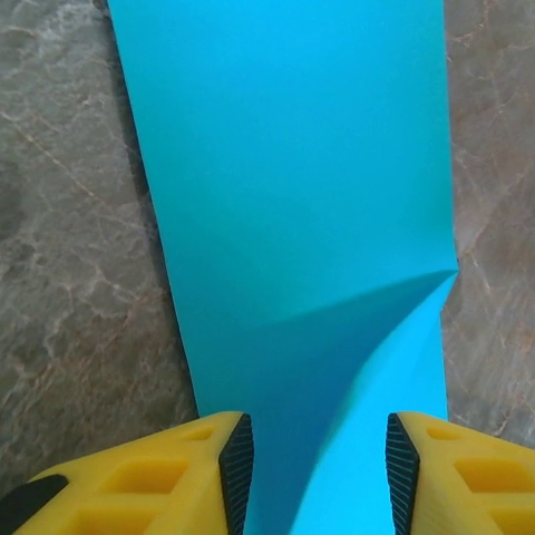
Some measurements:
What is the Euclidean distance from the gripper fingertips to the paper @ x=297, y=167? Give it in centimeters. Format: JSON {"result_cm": 6.2}
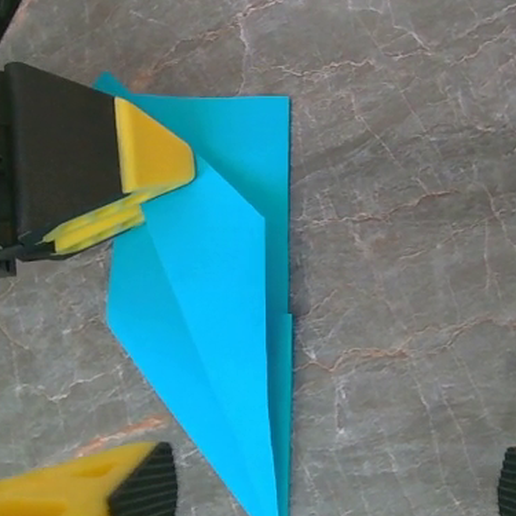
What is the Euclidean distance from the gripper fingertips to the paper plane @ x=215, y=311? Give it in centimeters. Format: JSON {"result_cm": 13.0}
